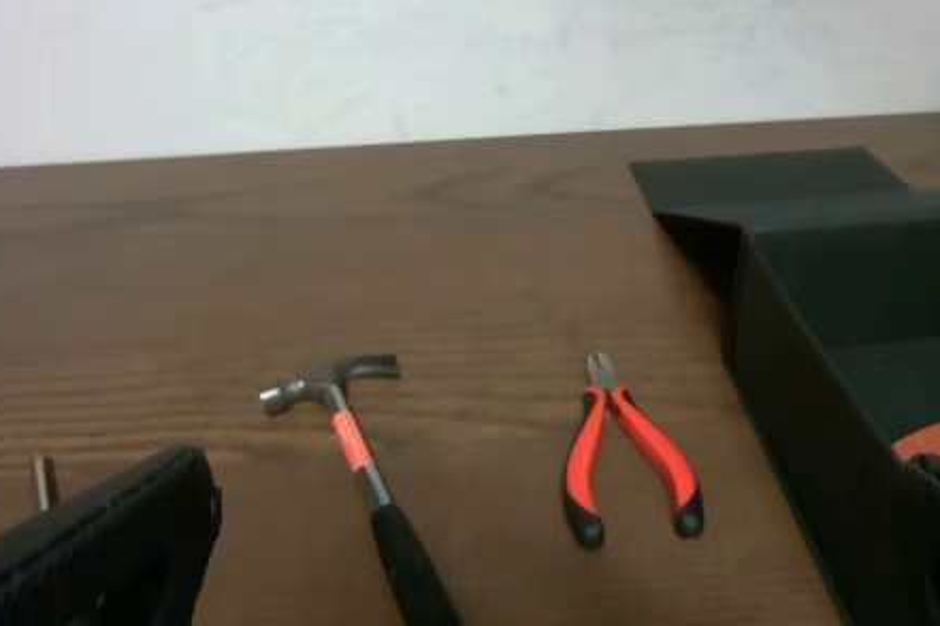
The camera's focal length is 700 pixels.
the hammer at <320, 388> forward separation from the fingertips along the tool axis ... 20 cm.
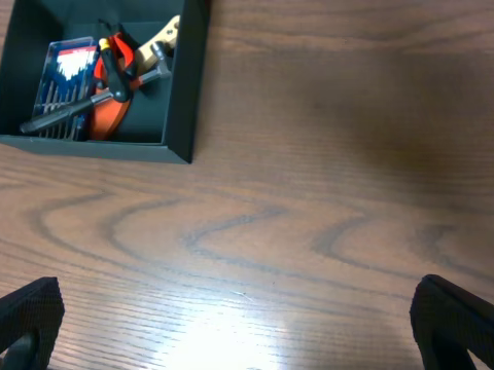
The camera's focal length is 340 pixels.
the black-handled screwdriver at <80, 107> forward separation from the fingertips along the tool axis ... 29 cm.
